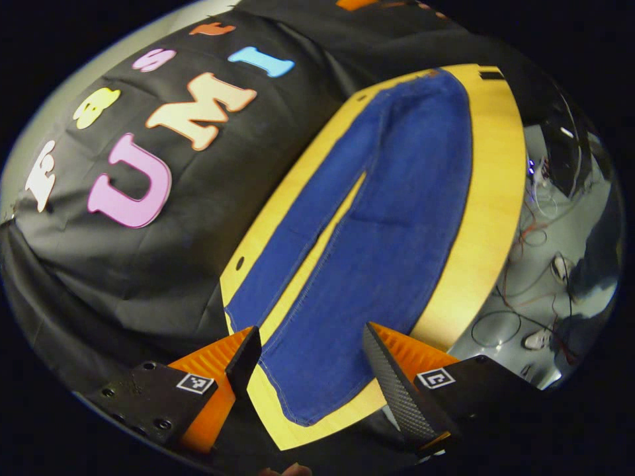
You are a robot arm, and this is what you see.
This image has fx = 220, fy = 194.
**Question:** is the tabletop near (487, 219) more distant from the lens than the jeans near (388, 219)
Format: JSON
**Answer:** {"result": false}

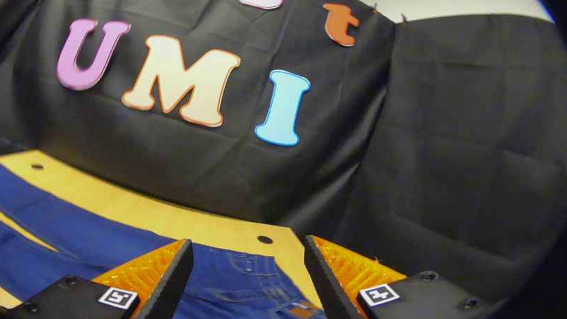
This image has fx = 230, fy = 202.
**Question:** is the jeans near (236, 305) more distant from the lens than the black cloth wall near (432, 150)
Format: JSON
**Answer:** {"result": false}

